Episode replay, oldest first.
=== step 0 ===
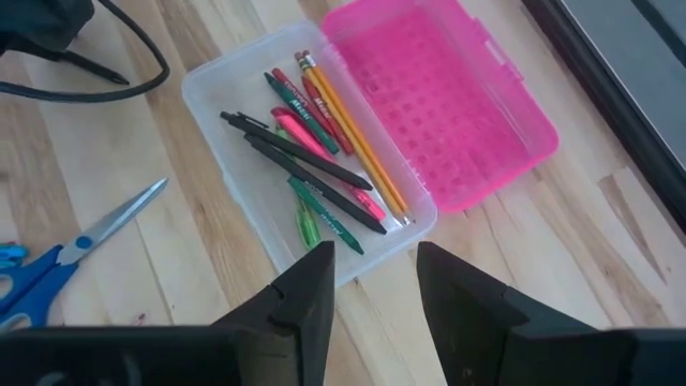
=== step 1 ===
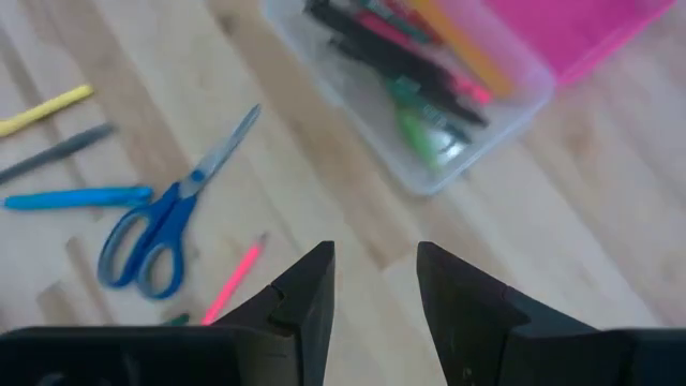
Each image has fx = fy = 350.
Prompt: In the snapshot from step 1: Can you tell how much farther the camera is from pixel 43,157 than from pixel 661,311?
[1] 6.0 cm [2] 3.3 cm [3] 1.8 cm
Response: 1

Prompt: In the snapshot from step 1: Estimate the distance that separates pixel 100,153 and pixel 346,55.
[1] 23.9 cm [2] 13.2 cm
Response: 1

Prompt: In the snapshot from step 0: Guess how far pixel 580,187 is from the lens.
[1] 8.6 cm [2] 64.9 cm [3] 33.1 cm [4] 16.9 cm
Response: 3

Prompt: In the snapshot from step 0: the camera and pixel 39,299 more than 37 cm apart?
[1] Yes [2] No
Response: 2

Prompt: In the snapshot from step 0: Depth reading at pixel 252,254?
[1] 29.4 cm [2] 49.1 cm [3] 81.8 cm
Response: 1

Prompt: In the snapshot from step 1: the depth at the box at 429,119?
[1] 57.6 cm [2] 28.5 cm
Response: 2

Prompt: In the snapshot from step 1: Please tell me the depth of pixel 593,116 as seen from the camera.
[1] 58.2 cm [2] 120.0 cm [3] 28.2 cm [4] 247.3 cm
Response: 3

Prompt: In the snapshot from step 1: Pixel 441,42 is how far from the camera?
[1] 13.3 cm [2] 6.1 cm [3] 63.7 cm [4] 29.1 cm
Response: 4

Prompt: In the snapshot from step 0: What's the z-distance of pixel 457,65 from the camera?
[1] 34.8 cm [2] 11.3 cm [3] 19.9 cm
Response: 1

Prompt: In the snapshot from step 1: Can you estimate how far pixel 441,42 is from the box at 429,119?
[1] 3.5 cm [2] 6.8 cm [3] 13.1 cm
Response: 2

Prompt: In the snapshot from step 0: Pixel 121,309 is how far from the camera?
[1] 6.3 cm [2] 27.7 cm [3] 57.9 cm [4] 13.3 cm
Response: 2

